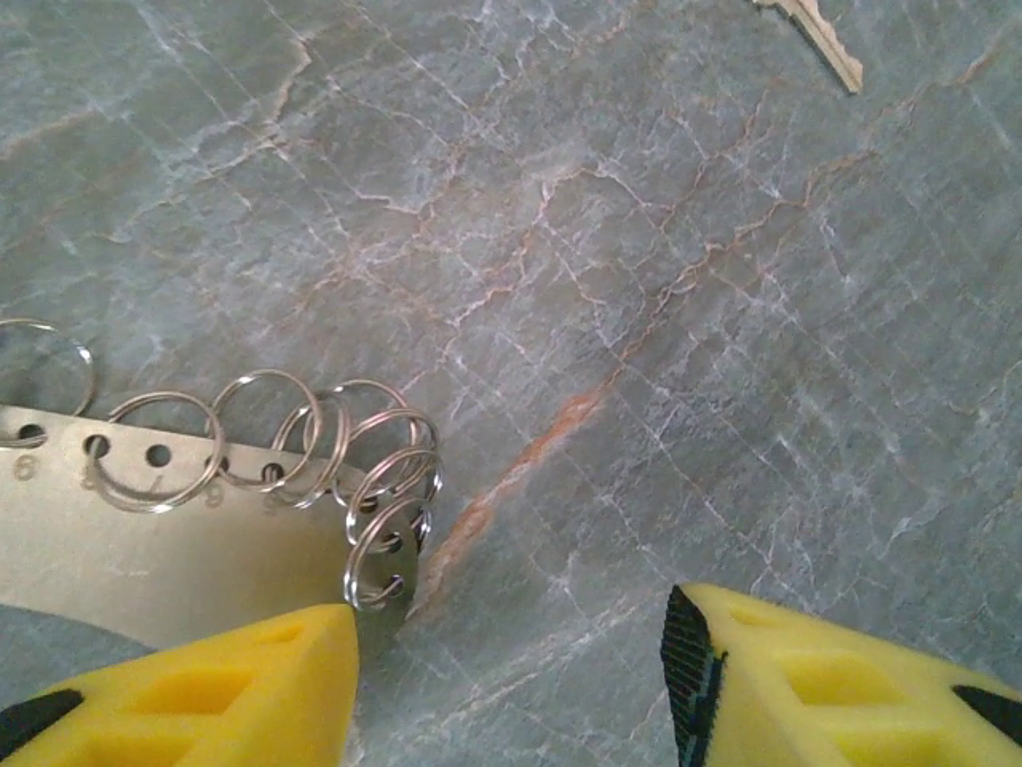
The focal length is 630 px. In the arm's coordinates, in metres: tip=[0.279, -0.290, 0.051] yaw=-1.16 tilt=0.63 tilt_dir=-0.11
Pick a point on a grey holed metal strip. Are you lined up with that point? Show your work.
Grey holed metal strip: pixel (257, 502)
Where the gripper would land if lowered straight down: (449, 569)
Gap right in the image: about -0.037 m
Gap up in the image: about 0.015 m
Image right, in the arm's axes = (cos(yaw), sin(yaw)) = (cos(-1.16), sin(-1.16)) = (0.399, -0.917)
Image up, in the arm's axes = (-sin(yaw), cos(yaw)) = (0.917, 0.399)
Move = gap right * image right + gap up * image up = -0.037 * (0.399, -0.917) + 0.015 * (0.917, 0.399) = (-0.001, 0.040) m
New position = tip + move = (0.279, -0.290) + (-0.001, 0.040) = (0.278, -0.250) m
Distance to move = sqrt((-0.001)^2 + 0.040^2) = 0.040 m
Lined up (within 0.02 m)? 0.040 >= 0.02, so no
